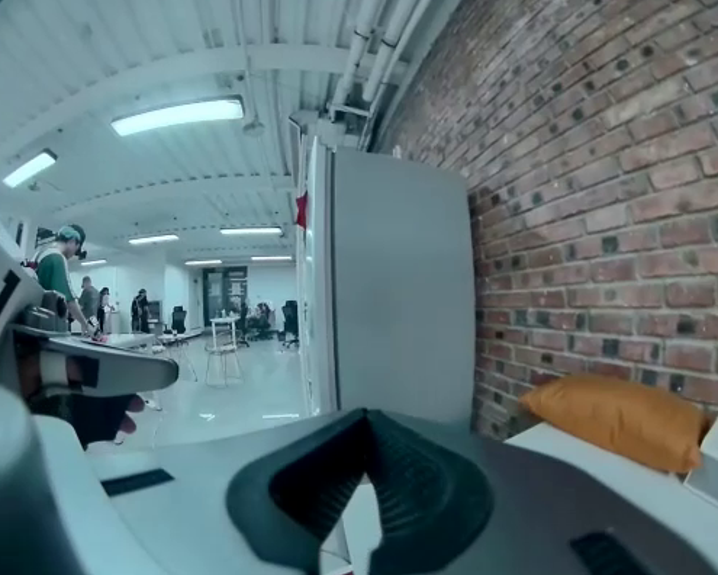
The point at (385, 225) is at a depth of 625 mm.
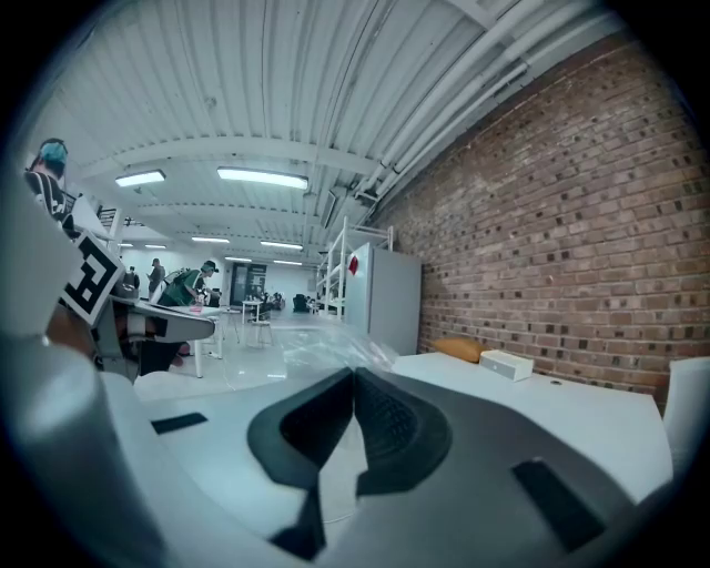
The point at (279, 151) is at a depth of 1622 mm.
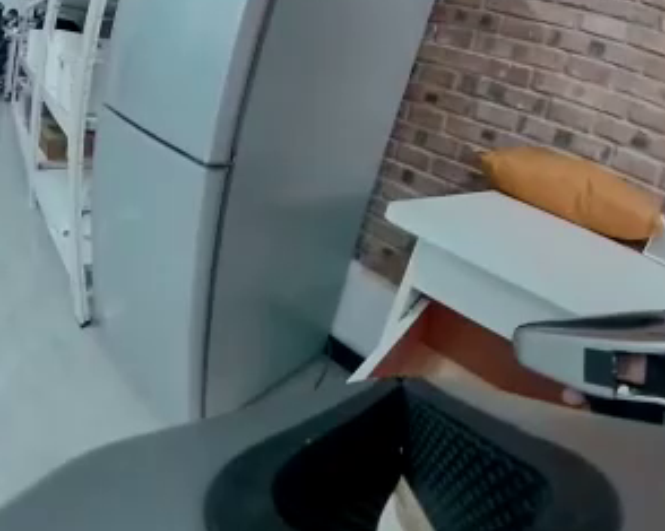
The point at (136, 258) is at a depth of 683 mm.
